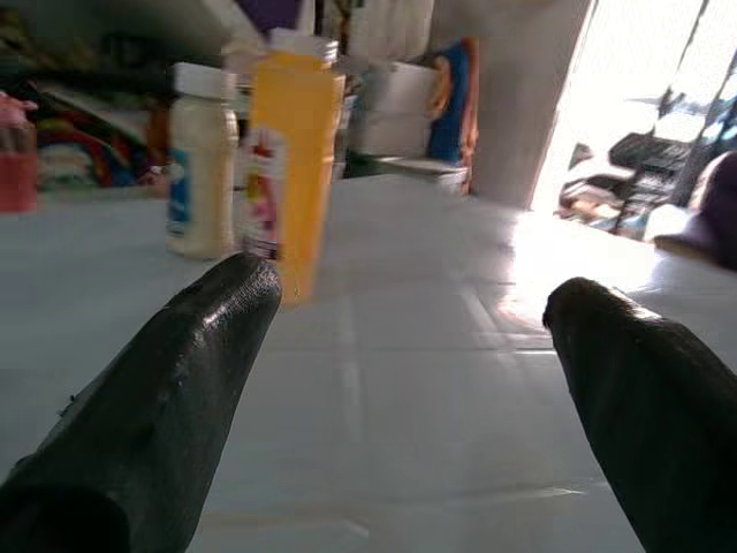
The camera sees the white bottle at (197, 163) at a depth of 13.7 inches.
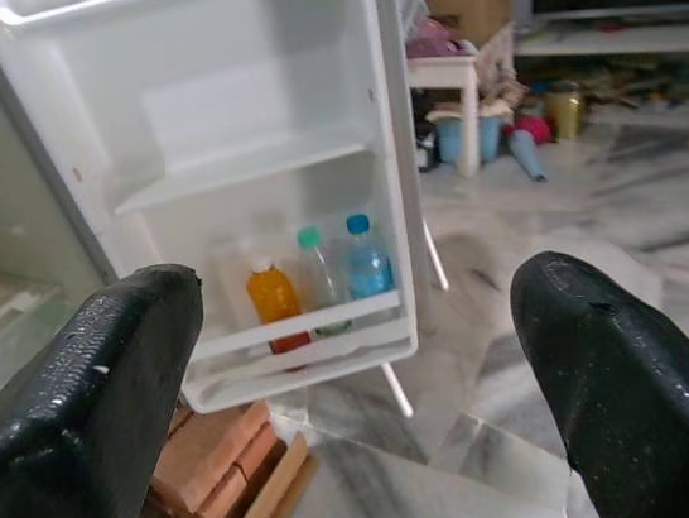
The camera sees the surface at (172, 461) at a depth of 32.0 inches.
